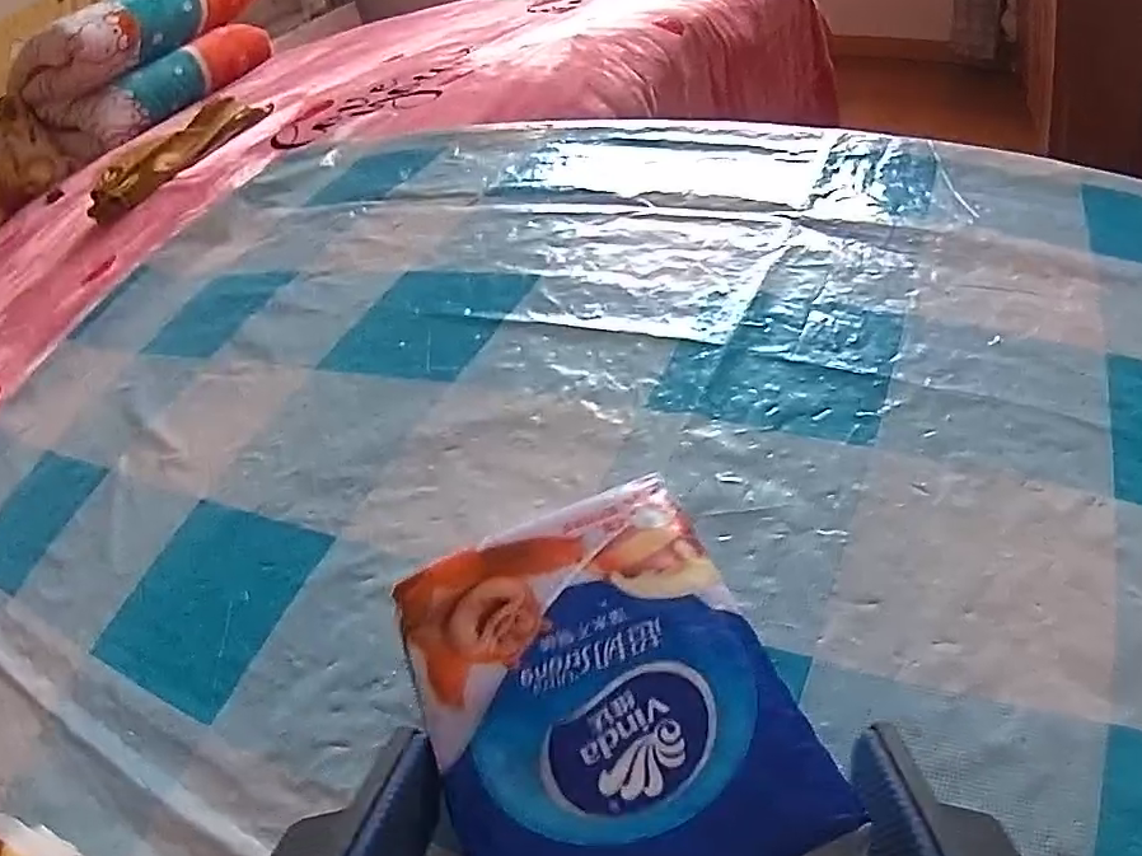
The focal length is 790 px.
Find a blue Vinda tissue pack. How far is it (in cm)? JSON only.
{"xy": [644, 794], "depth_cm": 10.1}
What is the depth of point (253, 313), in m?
0.260
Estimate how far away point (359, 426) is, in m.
0.203
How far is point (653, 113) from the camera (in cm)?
80.7
